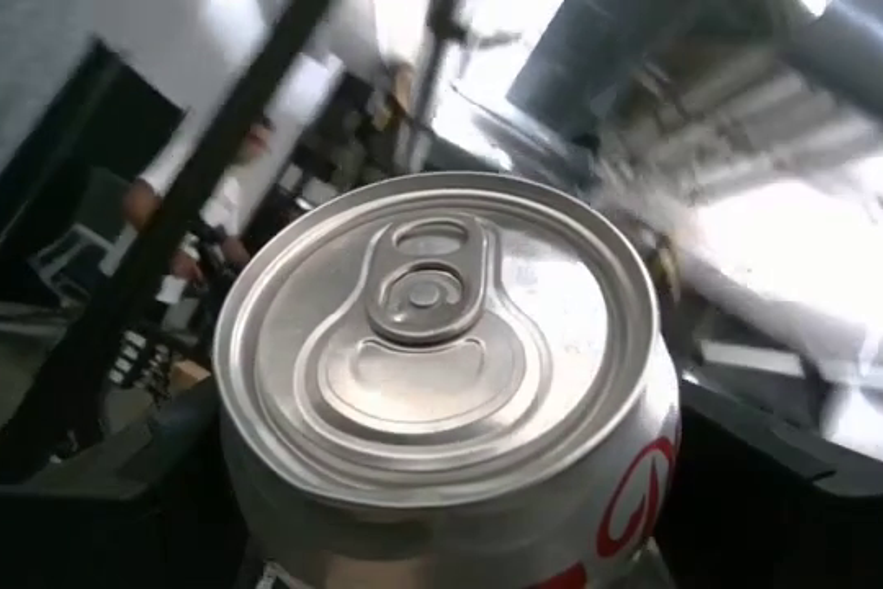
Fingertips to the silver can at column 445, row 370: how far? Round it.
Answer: Around 4 cm, I'd say.
